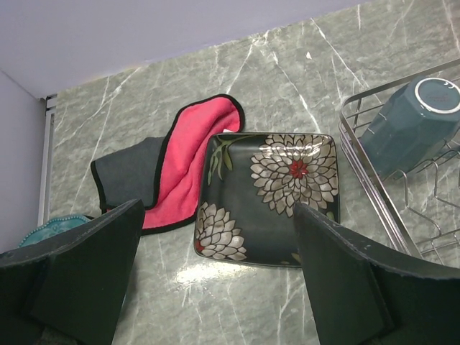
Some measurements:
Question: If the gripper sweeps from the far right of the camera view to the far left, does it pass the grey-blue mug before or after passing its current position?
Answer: before

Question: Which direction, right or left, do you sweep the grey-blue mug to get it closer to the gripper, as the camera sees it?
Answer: left

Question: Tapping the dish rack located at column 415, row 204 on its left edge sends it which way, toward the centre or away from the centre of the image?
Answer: away from the centre

